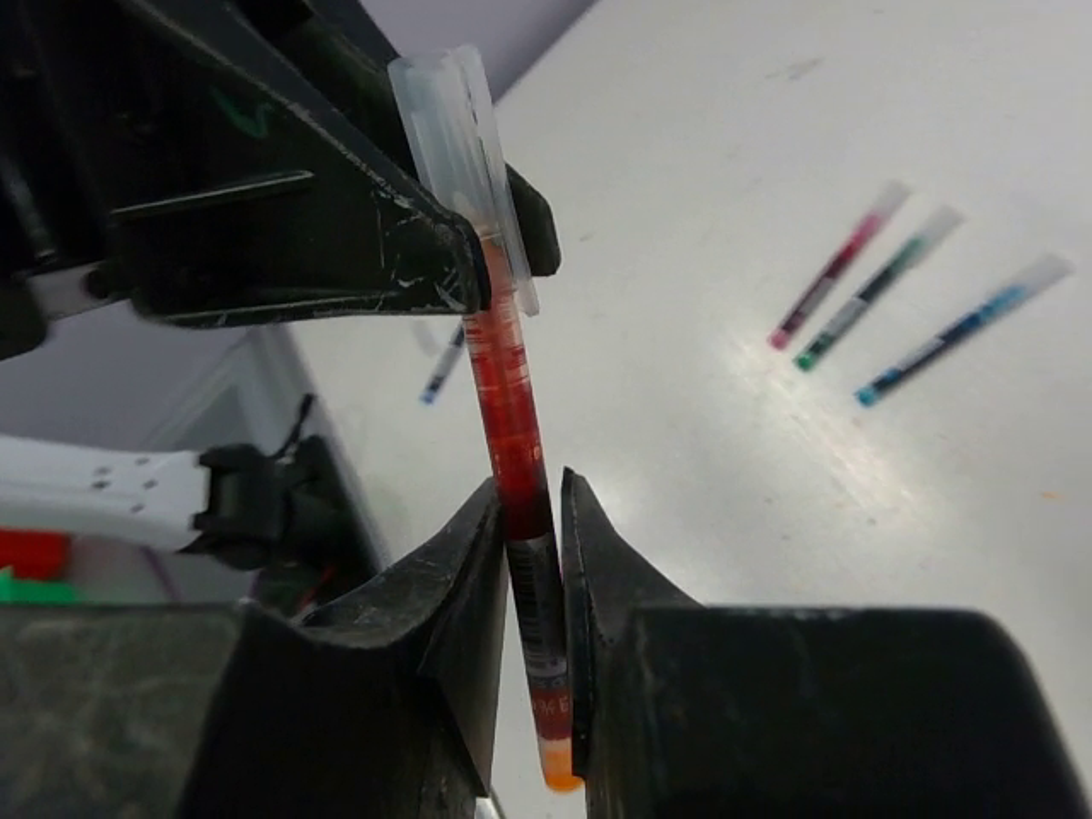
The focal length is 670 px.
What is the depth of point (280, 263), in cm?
12.8
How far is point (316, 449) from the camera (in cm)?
65.6
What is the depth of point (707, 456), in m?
0.471
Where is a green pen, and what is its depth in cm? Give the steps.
Position in the image: (946, 220)
Edges: (798, 365), (954, 209)
Span in the image = √((954 − 798)² + (365 − 209)²) = 221 px
True span ≈ 14.3 cm
Distance = focal length × true span ÷ span in the image = 670 × 14.3 ÷ 221 = 43.4 cm
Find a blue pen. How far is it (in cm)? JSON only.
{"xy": [1041, 273], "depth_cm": 40.2}
